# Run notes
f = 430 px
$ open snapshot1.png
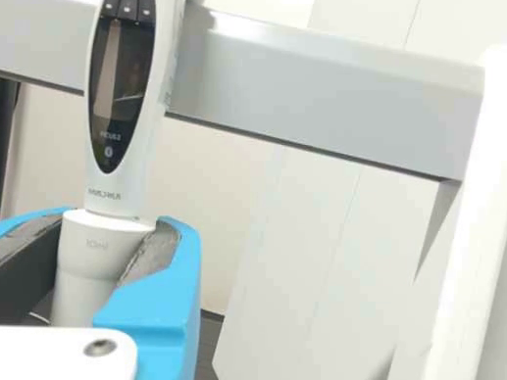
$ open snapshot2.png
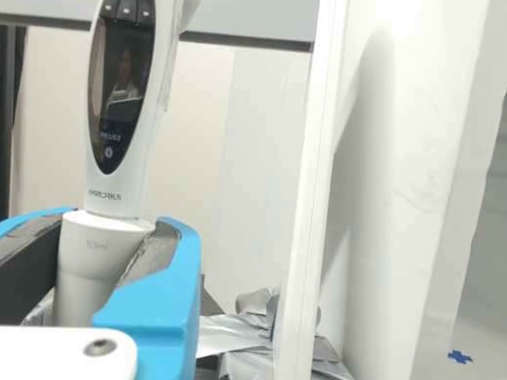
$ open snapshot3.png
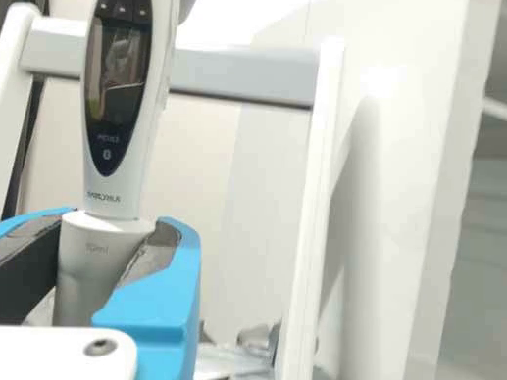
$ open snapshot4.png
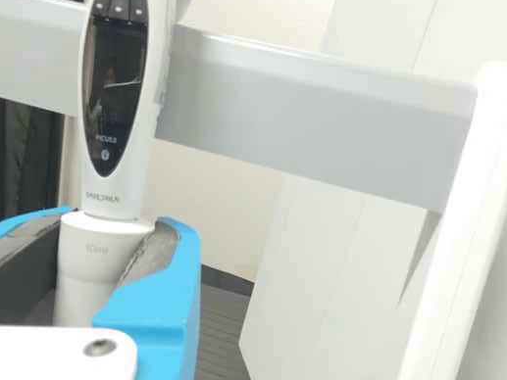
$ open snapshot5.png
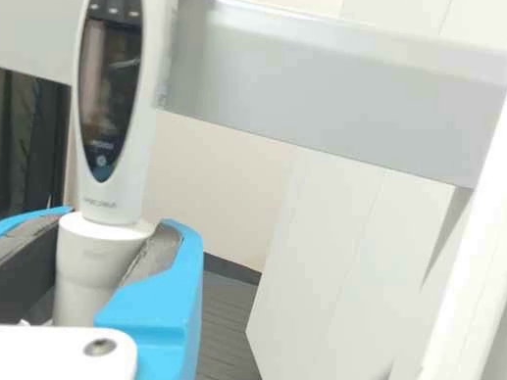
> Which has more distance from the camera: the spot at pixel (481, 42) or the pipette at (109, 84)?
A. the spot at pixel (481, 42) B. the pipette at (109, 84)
A
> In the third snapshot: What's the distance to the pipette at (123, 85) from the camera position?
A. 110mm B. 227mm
A
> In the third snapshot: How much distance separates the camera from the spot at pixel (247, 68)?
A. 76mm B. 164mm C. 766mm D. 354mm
D
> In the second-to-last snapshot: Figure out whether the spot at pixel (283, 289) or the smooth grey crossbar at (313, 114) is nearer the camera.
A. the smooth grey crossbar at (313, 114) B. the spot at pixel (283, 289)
A
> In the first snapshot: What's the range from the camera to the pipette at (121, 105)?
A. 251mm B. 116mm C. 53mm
B
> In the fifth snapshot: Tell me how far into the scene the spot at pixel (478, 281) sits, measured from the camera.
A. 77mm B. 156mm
B
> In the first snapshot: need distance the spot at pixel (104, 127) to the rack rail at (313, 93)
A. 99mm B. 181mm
A
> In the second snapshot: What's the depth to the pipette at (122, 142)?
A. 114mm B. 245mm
A
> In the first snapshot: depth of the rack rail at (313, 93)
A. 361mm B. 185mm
B
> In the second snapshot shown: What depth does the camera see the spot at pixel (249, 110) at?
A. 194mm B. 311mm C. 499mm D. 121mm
C
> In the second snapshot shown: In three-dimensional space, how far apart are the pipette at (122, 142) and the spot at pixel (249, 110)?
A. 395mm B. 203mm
A
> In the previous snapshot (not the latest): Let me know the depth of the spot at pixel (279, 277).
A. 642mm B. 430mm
B
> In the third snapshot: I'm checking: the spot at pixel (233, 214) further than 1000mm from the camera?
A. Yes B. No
B
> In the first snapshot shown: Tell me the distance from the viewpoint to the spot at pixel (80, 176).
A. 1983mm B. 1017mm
B
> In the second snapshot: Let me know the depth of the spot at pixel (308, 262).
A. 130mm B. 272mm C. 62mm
B
